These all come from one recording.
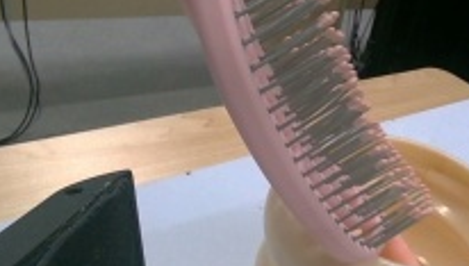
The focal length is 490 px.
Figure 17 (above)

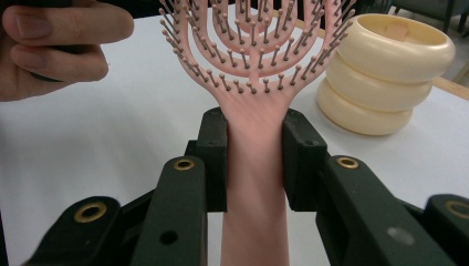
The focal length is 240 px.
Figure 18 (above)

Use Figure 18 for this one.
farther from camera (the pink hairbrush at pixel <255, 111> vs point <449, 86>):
Point <449, 86>
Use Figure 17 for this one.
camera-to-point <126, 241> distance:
3.6in
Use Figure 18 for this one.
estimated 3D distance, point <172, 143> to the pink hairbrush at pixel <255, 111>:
6.1in
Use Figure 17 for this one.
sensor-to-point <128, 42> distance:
84.5in
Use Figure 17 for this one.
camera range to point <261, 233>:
11.6in
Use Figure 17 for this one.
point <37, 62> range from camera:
75.8in
